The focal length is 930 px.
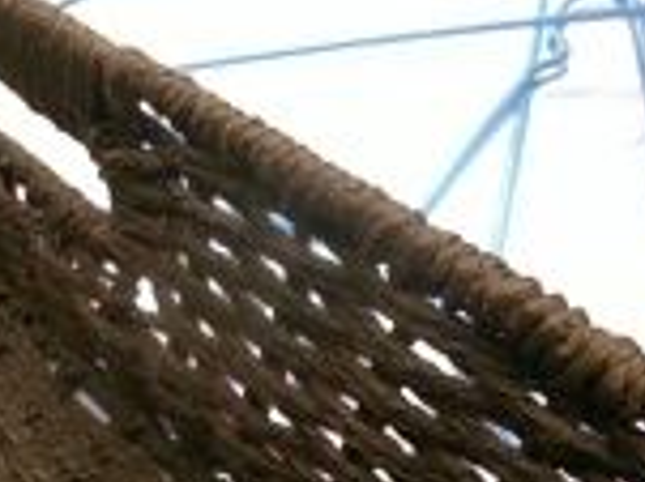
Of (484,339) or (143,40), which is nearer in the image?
(484,339)

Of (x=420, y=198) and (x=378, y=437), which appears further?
(x=420, y=198)

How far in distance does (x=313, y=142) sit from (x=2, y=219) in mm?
147

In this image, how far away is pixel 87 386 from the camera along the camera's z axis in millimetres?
261

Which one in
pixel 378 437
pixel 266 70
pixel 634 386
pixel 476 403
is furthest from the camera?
pixel 266 70

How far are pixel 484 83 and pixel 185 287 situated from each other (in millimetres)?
245

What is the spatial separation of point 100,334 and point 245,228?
72 millimetres

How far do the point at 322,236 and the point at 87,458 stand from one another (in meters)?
0.12

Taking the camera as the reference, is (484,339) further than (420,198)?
No

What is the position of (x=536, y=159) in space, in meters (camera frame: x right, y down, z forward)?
(0.081, -0.030, 0.372)

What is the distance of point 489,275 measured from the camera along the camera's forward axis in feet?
0.46

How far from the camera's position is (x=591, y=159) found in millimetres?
375

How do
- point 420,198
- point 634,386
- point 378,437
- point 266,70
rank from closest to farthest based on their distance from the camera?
point 634,386 < point 378,437 < point 420,198 < point 266,70

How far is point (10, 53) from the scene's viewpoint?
0.725 feet

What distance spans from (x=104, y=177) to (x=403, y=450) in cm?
9.4

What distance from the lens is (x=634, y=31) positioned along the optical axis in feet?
1.50

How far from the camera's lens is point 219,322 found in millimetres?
198

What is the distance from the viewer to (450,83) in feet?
1.35

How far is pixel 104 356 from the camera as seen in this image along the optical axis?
0.24 metres

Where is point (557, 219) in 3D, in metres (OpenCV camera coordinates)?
(0.084, -0.007, 0.345)

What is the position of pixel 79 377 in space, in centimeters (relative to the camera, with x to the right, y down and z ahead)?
(-7.1, 4.0, 26.2)

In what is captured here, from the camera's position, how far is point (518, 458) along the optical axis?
0.480 feet

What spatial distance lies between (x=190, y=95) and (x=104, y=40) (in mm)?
30
